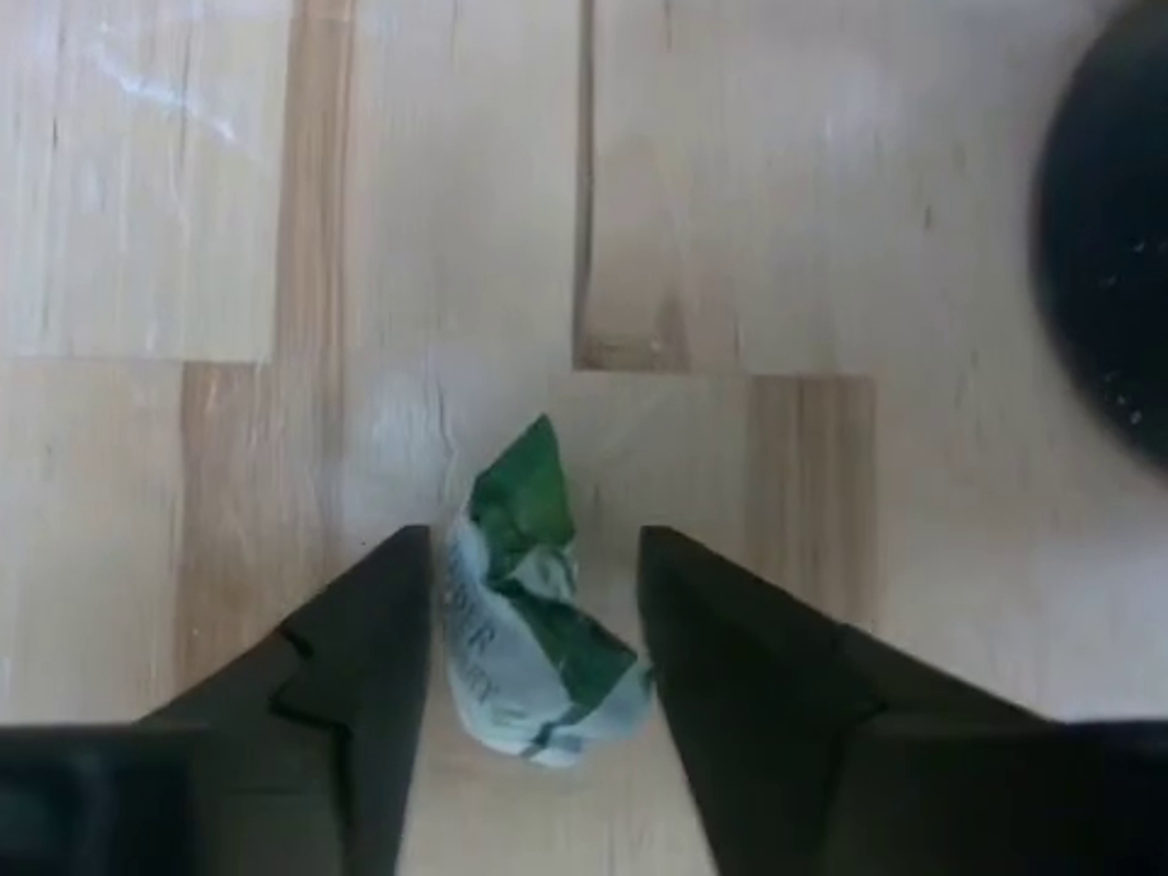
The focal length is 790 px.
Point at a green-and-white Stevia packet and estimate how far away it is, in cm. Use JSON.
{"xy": [548, 680], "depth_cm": 9.1}
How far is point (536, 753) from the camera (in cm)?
9.6
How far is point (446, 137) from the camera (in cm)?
11.7
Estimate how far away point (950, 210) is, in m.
0.113
